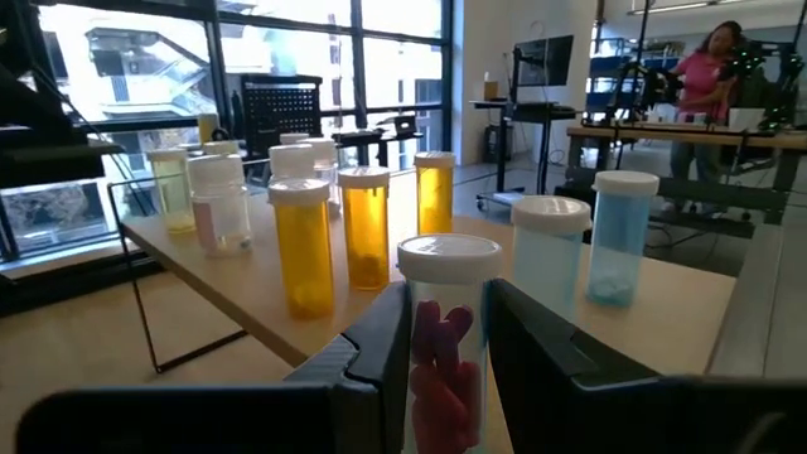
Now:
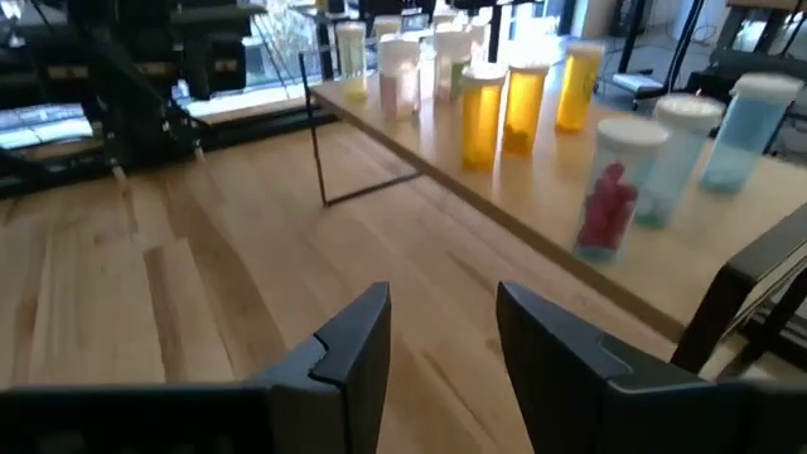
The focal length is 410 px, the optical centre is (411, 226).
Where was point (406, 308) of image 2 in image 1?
out of view
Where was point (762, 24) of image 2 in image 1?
[596, 149]
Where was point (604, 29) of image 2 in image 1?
[478, 157]
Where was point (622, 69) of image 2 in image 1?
[500, 189]
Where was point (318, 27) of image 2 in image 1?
hidden
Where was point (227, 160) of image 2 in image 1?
[29, 325]
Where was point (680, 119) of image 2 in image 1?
[543, 222]
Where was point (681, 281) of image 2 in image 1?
out of view
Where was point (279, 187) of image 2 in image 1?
[96, 353]
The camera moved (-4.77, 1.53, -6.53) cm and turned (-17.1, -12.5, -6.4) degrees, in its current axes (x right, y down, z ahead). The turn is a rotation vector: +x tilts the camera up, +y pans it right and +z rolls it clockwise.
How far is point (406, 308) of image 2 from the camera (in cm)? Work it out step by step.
In image 1: out of view, so can't triangulate
Estimated depth ~ 36.7 cm
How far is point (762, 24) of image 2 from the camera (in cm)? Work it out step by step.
In image 1: (596, 149)
Lens distortion: small
Corrected for the turn = (596, 149) rotated by (17.1, 12.5, 6.4) degrees = (766, 21)
Disparity in x = 766 - 762 = 4 px, too small to triangulate
Estimated depth ~ 252.4 cm
